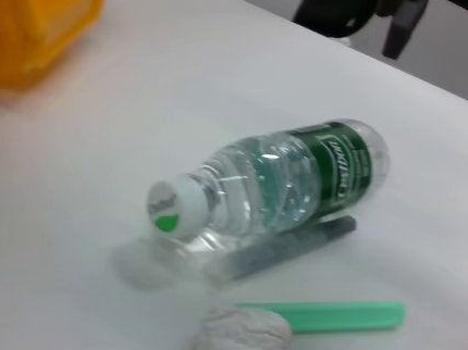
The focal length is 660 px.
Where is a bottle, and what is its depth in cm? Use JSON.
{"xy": [279, 180], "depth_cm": 37.2}
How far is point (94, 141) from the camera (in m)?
0.428
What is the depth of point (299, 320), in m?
0.355
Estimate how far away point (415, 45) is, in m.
2.373
